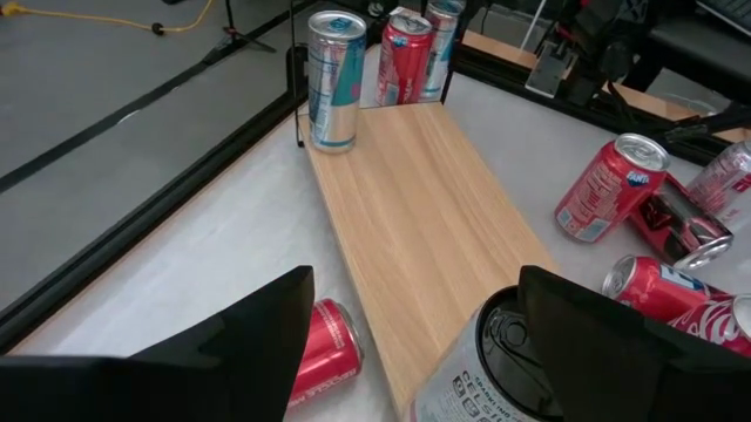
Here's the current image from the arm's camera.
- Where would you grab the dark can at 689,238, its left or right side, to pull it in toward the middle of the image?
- Left
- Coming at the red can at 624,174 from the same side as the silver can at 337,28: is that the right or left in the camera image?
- Left
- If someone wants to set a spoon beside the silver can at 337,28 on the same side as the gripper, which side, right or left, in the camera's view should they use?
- Right
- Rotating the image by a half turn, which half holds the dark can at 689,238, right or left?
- Left
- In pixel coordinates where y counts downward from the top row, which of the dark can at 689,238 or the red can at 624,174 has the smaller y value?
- The red can
